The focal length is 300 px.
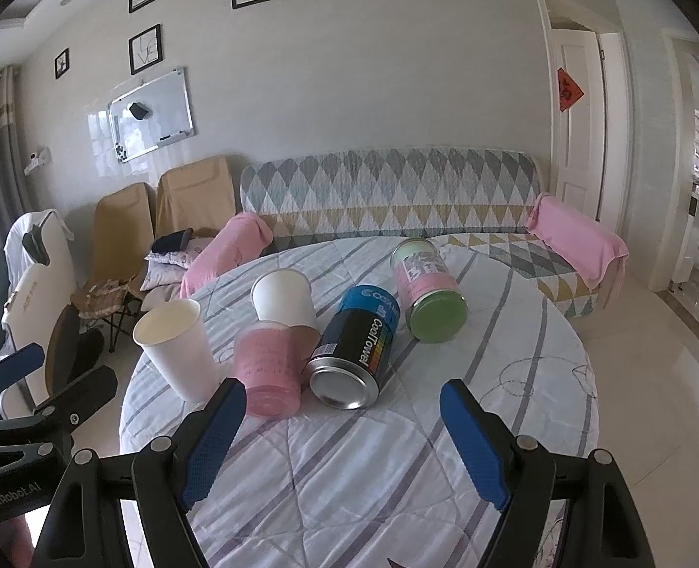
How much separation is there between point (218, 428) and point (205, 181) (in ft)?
5.303

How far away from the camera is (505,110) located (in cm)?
132.4

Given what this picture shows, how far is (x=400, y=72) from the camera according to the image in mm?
1237

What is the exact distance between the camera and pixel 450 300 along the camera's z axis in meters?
0.281

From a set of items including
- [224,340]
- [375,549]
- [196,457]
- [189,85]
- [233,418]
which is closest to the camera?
[196,457]

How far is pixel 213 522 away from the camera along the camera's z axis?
148 mm

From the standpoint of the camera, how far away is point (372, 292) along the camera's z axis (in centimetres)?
29.3

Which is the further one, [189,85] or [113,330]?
[113,330]

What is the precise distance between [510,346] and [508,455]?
0.252 meters

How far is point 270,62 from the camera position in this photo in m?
1.183

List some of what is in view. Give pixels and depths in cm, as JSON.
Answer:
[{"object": "white paper cup", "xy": [177, 349], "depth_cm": 21.9}, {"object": "pink-green can", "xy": [427, 289], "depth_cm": 28.6}, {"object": "pink cup", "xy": [266, 369], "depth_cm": 22.2}, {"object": "blue-black can", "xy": [357, 346], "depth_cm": 23.1}, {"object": "round table", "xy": [347, 482], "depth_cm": 18.1}]

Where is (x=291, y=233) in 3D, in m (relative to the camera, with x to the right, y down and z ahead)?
(-0.276, -0.244, 1.402)

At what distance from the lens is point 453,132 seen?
1400mm

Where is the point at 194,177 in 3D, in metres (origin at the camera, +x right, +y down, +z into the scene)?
(-0.831, -0.590, 1.397)

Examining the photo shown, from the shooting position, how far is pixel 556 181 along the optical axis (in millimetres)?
1527

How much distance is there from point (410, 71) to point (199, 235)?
4.654ft

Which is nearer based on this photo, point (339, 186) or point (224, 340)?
point (224, 340)

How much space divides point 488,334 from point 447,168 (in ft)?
4.142
